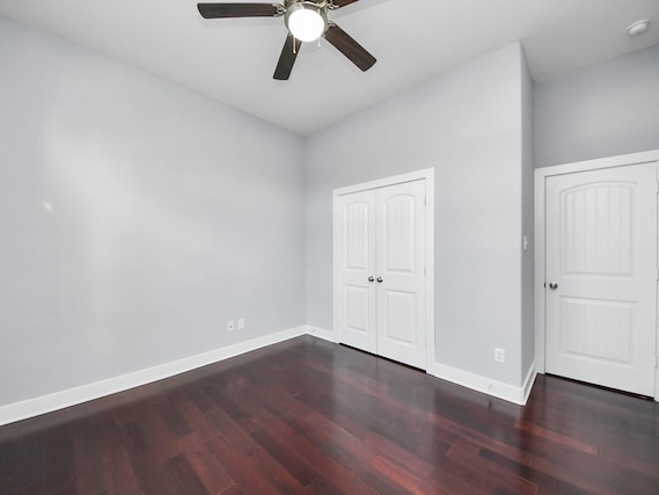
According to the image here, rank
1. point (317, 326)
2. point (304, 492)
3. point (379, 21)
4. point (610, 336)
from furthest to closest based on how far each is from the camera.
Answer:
point (317, 326)
point (610, 336)
point (379, 21)
point (304, 492)

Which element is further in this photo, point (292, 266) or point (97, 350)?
point (292, 266)

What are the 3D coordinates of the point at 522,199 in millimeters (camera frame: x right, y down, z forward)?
(1604, -392, 2309)

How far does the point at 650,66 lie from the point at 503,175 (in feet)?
4.85

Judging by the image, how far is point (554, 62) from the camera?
251 cm

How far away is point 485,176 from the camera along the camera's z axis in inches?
95.9

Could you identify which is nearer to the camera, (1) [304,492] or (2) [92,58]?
(1) [304,492]

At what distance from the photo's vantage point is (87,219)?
236cm

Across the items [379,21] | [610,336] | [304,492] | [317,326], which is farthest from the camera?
[317,326]

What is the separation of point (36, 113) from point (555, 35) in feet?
13.4

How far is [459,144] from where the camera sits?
2599 millimetres

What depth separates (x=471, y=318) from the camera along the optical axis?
2.52 metres

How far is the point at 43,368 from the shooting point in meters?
2.16

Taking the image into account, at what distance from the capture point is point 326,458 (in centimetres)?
168

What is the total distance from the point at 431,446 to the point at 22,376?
2.97 m

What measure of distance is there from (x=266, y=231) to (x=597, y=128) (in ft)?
11.6

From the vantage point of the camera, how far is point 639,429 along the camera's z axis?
6.26 ft

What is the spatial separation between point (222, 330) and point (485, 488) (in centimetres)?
270

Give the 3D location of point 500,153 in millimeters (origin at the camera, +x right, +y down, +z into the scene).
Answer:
(1449, -791, 2355)

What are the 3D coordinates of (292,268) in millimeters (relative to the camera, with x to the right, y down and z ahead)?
(-526, 300, 3972)

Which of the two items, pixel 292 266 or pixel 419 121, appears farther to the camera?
pixel 292 266

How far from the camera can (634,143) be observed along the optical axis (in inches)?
92.4

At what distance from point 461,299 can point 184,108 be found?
11.1 feet
